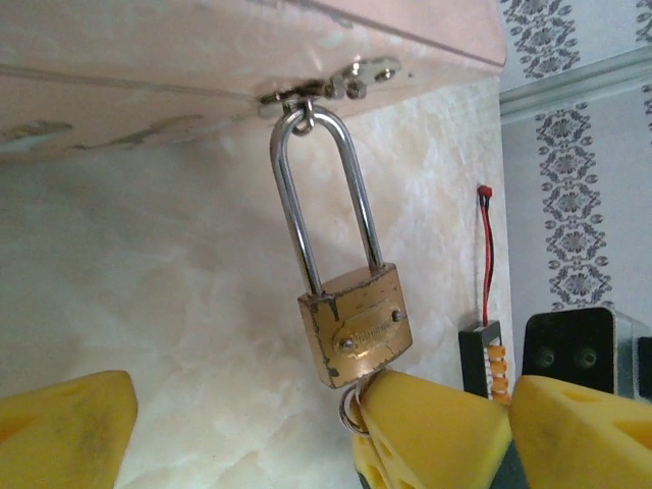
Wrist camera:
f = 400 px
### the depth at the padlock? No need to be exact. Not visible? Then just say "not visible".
approximately 12 cm

